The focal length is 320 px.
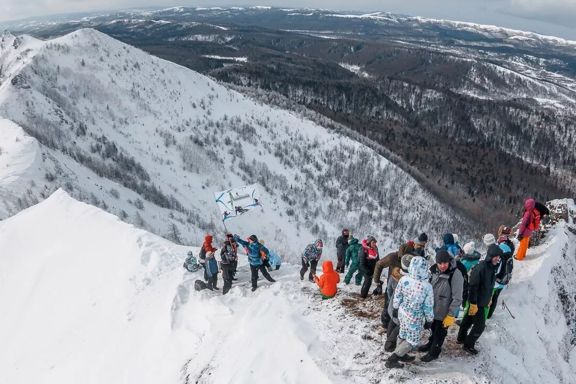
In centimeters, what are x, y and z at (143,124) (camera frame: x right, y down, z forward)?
(-2007, -935, 4459)

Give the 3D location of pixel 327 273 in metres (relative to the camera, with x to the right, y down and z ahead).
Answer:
(1.05, 2.16, 8.66)

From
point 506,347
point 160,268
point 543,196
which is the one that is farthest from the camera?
point 543,196

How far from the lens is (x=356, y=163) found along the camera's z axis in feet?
180

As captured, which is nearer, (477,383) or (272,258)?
(477,383)

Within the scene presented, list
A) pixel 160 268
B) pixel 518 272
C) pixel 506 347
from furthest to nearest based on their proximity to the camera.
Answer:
pixel 160 268 → pixel 518 272 → pixel 506 347

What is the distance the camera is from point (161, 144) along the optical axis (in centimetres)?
4253

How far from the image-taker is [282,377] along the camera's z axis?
20.1 feet

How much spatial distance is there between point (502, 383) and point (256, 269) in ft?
21.9

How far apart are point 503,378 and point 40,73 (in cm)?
5480

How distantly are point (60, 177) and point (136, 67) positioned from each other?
113 feet

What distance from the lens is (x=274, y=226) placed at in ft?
118

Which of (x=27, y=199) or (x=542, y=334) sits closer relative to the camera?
(x=542, y=334)

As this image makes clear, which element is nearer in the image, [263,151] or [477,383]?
[477,383]

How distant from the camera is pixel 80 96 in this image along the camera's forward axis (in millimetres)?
43156

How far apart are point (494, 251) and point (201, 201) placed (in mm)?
33602

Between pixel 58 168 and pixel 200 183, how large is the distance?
52.1ft

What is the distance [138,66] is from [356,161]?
3965cm

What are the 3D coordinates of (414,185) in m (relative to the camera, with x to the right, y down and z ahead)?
(21.63, -1.11, 55.56)

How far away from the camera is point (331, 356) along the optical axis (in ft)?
21.4

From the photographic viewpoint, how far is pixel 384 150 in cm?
7057

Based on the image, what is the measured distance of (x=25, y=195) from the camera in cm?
2138

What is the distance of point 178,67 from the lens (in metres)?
58.0
